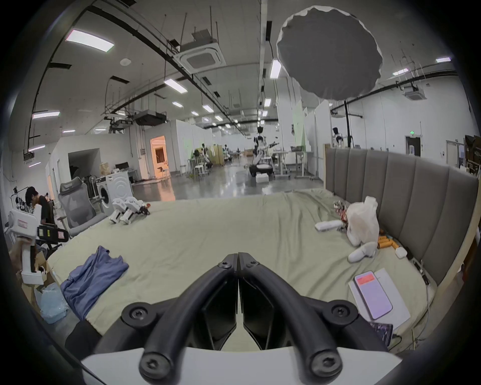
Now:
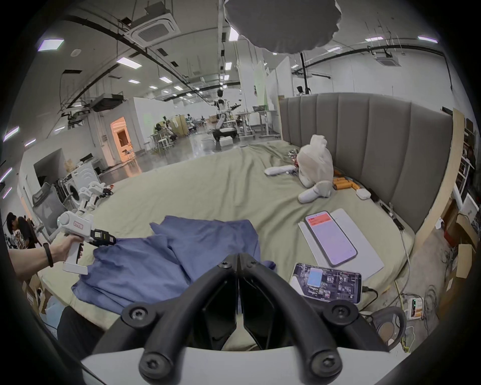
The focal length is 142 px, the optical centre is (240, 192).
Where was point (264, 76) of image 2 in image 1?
[302, 116]
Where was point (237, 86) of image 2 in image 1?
[274, 123]
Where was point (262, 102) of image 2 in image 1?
[299, 142]
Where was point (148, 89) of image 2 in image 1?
[190, 114]
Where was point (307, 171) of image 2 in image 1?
[356, 231]
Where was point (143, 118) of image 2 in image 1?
[182, 141]
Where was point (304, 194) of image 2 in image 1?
[353, 254]
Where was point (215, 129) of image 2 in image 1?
[252, 165]
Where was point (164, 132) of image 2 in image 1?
[201, 159]
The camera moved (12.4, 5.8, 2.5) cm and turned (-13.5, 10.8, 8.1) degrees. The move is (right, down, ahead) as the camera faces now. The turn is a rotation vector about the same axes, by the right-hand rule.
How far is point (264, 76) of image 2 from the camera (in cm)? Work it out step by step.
Match in image 1: (302, 116)
Lens distortion: too large to triangulate
Depth by eye ≈ 294.2 cm
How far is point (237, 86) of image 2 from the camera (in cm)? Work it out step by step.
Match in image 1: (274, 123)
Lens distortion: too large to triangulate
Depth by eye ≈ 593.0 cm
